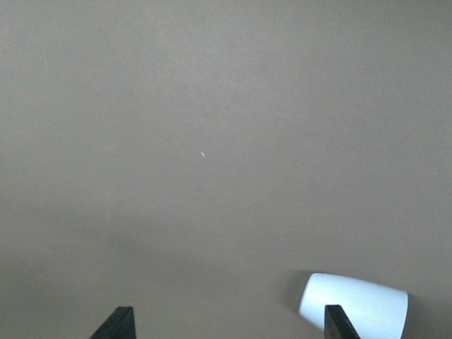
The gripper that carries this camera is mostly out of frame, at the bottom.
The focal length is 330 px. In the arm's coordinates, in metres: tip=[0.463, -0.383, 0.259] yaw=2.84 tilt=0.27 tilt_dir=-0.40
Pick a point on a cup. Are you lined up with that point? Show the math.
Cup: pixel (357, 305)
Spot straight below the gripper: (297, 239)
Error right in the picture ≈ 0.071 m
Error up in the picture ≈ -0.056 m
Picture right, in the arm's axes = (cos(yaw), sin(yaw)) = (cos(2.84), sin(2.84)) = (-0.955, 0.297)
Picture up, in the arm's axes = (-sin(yaw), cos(yaw)) = (-0.297, -0.955)
Move = error right × picture right + error up × picture up = 0.071 × (-0.955, 0.297) + (-0.056) × (-0.297, -0.955) = (-0.051, 0.075) m
Target = tip + move = (0.463, -0.383) + (-0.051, 0.075) = (0.412, -0.308) m
Distance to move = √((-0.051)² + 0.075²) = 0.091 m
Lined up (within 0.02 m)? 0.091 ≥ 0.02, so no
